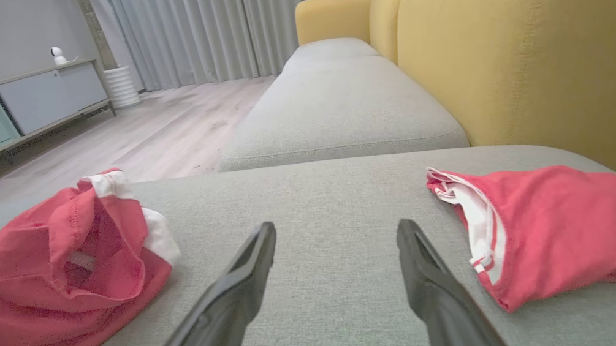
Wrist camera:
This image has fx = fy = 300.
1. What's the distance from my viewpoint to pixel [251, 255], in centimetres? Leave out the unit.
9.1
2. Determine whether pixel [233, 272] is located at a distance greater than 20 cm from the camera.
no
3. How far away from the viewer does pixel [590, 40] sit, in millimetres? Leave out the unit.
444
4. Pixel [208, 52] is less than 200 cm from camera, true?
no
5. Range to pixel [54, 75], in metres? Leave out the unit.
2.308
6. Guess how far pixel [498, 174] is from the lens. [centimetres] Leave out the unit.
29.9
